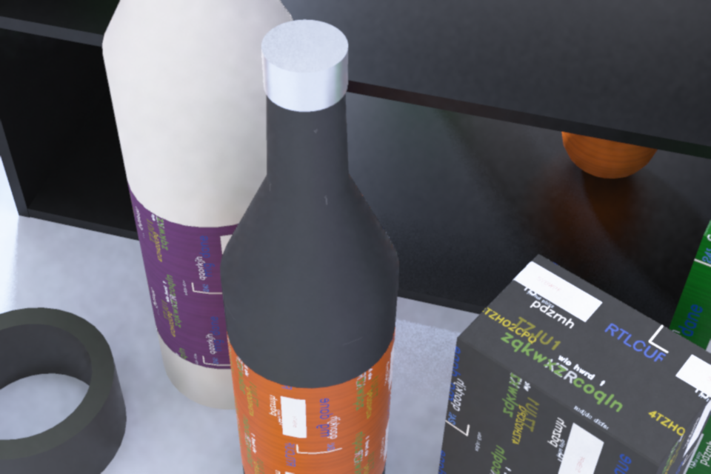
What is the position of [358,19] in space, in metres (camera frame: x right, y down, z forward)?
(0.002, -0.123, 0.604)

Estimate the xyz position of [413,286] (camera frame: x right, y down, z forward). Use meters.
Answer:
(0.037, 0.032, 0.680)

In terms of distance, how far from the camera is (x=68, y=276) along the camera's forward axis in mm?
692

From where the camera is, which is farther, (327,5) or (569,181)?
(569,181)

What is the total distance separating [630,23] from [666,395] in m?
0.25

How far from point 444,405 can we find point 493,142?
0.23 metres

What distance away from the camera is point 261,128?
47.9 centimetres

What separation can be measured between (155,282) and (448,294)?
7.82 inches

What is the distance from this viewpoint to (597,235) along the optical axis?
71.3 cm

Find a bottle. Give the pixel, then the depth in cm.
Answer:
(309, 279), 41.9 cm

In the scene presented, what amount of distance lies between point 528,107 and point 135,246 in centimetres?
29.2

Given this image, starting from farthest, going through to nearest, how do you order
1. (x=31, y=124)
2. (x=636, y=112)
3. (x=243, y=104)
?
(x=31, y=124)
(x=636, y=112)
(x=243, y=104)

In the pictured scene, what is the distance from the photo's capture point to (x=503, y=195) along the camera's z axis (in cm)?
73.8

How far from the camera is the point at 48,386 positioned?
24.97 inches

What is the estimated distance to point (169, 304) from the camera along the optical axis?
22.36 inches

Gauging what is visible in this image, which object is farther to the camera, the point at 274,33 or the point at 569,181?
the point at 569,181

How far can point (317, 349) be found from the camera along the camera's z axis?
1.429 feet

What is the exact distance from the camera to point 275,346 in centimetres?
43.7
